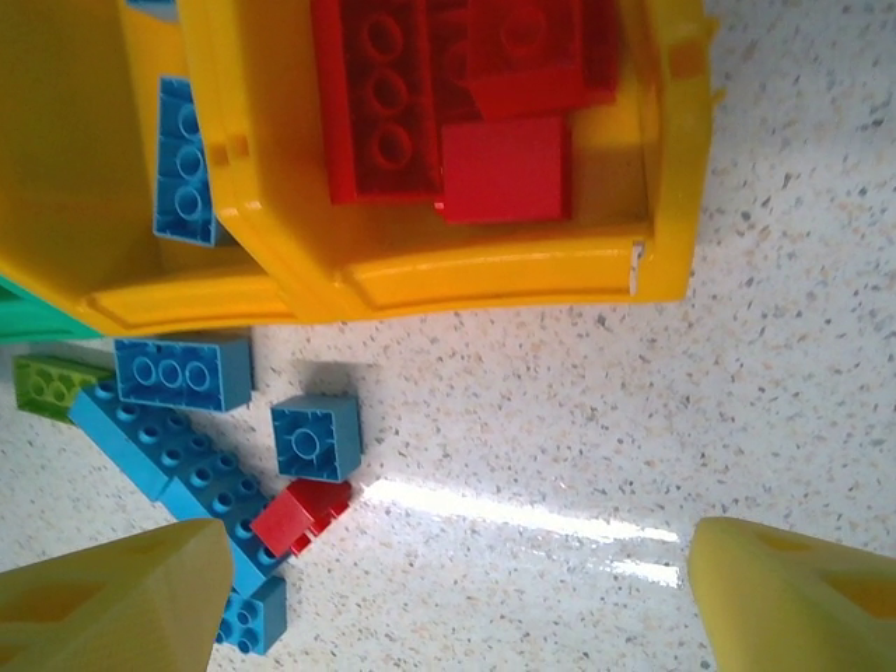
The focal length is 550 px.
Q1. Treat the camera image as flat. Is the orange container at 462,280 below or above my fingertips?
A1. above

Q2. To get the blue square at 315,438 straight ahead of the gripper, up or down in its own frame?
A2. down

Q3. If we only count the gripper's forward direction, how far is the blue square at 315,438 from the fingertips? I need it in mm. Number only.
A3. 120

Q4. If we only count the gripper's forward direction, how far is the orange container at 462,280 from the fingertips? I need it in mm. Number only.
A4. 99

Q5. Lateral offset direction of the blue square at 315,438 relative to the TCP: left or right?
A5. left

